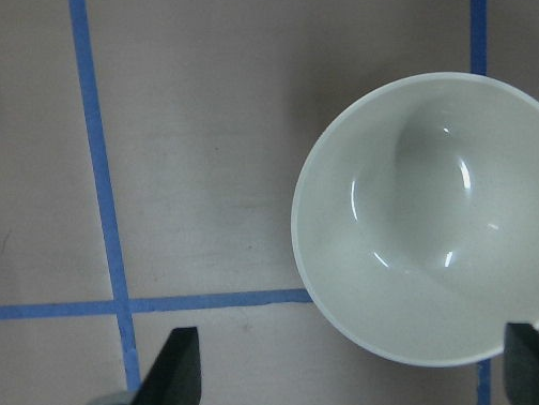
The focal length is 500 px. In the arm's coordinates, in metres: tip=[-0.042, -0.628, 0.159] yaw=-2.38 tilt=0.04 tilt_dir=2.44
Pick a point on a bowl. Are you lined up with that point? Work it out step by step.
Bowl: pixel (443, 214)
Where the gripper would land: (330, 213)
Error right in the picture: about 0.073 m
Error up in the picture: about -0.005 m
Picture right, in the arm's axes = (cos(yaw), sin(yaw)) = (cos(-2.38), sin(-2.38)) = (-0.724, -0.690)
Picture up, in the arm's axes = (-sin(yaw), cos(yaw)) = (0.690, -0.724)
Move = error right * picture right + error up * picture up = 0.073 * (-0.724, -0.690) + (-0.005) * (0.690, -0.724) = (-0.056, -0.047) m
New position = tip + move = (-0.042, -0.628) + (-0.056, -0.047) = (-0.098, -0.675) m
Length of the move = sqrt((-0.056)^2 + (-0.047)^2) = 0.073 m
Lined up (within 0.02 m)? 0.073 >= 0.02, so no
